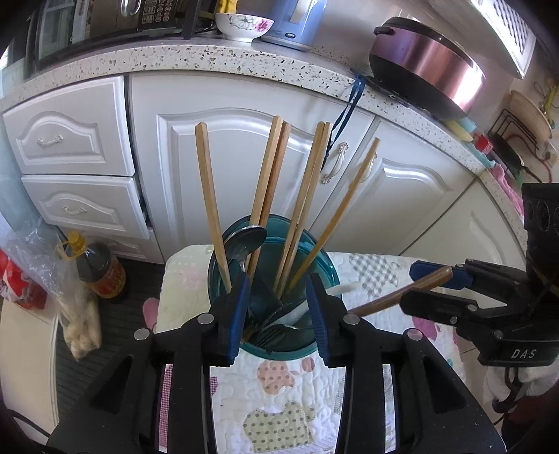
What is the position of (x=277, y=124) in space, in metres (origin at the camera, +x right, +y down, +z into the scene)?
(0.001, -0.078, 0.148)

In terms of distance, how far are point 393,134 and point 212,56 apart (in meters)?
0.351

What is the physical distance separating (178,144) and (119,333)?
2.195ft

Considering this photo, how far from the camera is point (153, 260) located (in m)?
0.691

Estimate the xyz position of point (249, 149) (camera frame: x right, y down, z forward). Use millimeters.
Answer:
(-49, -145, 379)

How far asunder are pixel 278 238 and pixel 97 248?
2.039 feet

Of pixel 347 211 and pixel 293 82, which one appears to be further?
pixel 347 211

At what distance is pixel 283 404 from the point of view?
20.3 cm

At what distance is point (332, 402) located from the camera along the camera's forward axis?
21.4 centimetres

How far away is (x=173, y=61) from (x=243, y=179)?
0.275 meters

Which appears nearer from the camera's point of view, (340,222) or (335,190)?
(335,190)

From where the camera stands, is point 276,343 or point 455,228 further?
point 455,228

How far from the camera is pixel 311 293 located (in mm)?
105

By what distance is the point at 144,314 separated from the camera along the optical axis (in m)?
0.609

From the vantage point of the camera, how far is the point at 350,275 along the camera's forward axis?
0.352 meters

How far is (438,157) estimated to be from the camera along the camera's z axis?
38.9 centimetres

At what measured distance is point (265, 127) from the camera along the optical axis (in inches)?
13.63

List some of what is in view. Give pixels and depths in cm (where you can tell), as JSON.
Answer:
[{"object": "metal spoon", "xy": [247, 235], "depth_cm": 16.7}, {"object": "white spoon", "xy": [345, 288]}, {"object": "quilted patchwork cloth", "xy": [279, 402], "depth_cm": 20.5}]
